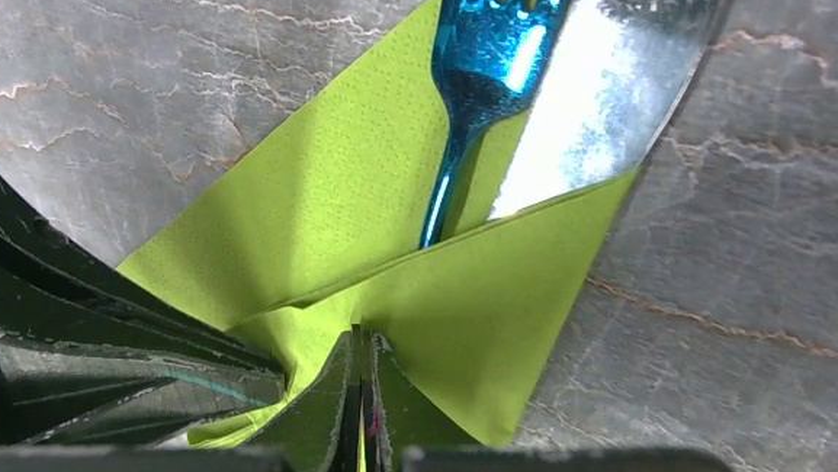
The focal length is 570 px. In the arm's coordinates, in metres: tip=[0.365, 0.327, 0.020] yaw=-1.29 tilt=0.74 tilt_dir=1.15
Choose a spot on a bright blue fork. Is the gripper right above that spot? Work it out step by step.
Bright blue fork: pixel (494, 41)
Going straight down, the gripper lands at: (380, 333)
Offset right in the picture ≈ 0.030 m
Offset up in the picture ≈ 0.076 m
Picture right, in the arm's axes = (cos(yaw), sin(yaw)) = (cos(-1.29), sin(-1.29)) = (0.277, -0.961)
Picture up, in the arm's axes = (-sin(yaw), cos(yaw)) = (0.961, 0.277)
Move = offset right · picture right + offset up · picture up = 0.030 · (0.277, -0.961) + 0.076 · (0.961, 0.277) = (0.081, -0.008) m
New position = tip + move = (0.365, 0.327) + (0.081, -0.008) = (0.446, 0.319) m
Distance to move = √(0.081² + (-0.008)²) = 0.081 m
Lined up (within 0.02 m)? 0.081 ≥ 0.02, so no
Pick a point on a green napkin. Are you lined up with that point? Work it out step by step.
Green napkin: pixel (294, 251)
Going straight down, the gripper lands at: (380, 333)
Offset right in the picture ≈ -0.028 m
Offset up in the picture ≈ 0.018 m
Picture right, in the arm's axes = (cos(yaw), sin(yaw)) = (cos(-1.29), sin(-1.29)) = (0.277, -0.961)
Picture up, in the arm's axes = (-sin(yaw), cos(yaw)) = (0.961, 0.277)
Move = offset right · picture right + offset up · picture up = -0.028 · (0.277, -0.961) + 0.018 · (0.961, 0.277) = (0.010, 0.032) m
New position = tip + move = (0.365, 0.327) + (0.010, 0.032) = (0.375, 0.359) m
Distance to move = √(0.010² + 0.032²) = 0.034 m
Lined up (within 0.02 m)? 0.034 ≥ 0.02, so no
